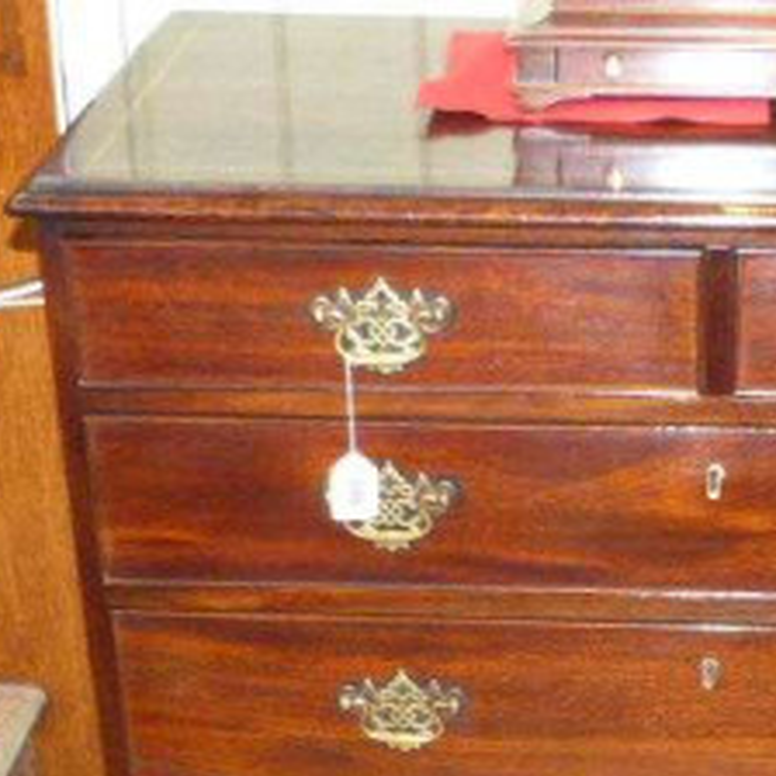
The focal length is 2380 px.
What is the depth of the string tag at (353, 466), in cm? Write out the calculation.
Opposite edges: (347, 359), (347, 527)
Real size ≈ 14.4 cm
Size in pixels = 527 - 359 = 168 px
Depth = focal length * real size / size in pixels = 2380 * 14.4 / 168 = 204.0 cm
